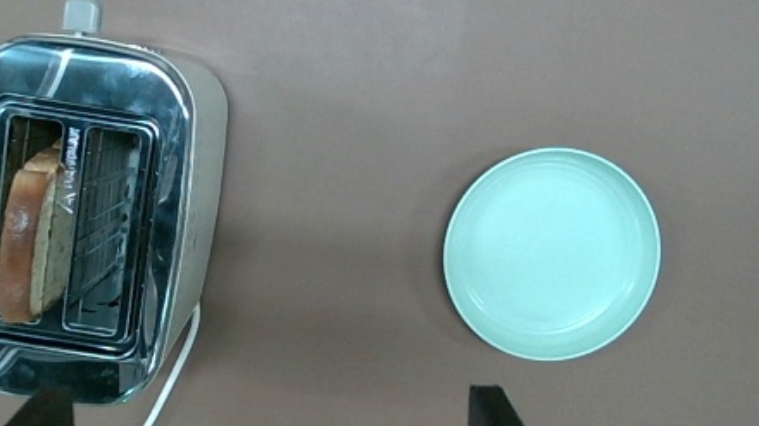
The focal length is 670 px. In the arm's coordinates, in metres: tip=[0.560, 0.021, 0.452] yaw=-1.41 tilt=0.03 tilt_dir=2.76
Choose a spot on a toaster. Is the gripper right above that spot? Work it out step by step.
Toaster: pixel (125, 121)
Where the gripper would land: (313, 157)
Offset right in the image ≈ -0.119 m
Offset up in the image ≈ 0.050 m
Image right, in the arm's axes = (cos(yaw), sin(yaw)) = (cos(-1.41), sin(-1.41)) = (0.160, -0.987)
Image up, in the arm's axes = (-sin(yaw), cos(yaw)) = (0.987, 0.160)
Move = offset right × image right + offset up × image up = -0.119 × (0.160, -0.987) + 0.050 × (0.987, 0.160) = (0.030, 0.125) m
Target = tip + move = (0.560, 0.021) + (0.030, 0.125) = (0.590, 0.146) m
Distance to move = √(0.030² + 0.125²) = 0.129 m
Lined up (within 0.02 m)? 0.129 ≥ 0.02, so no
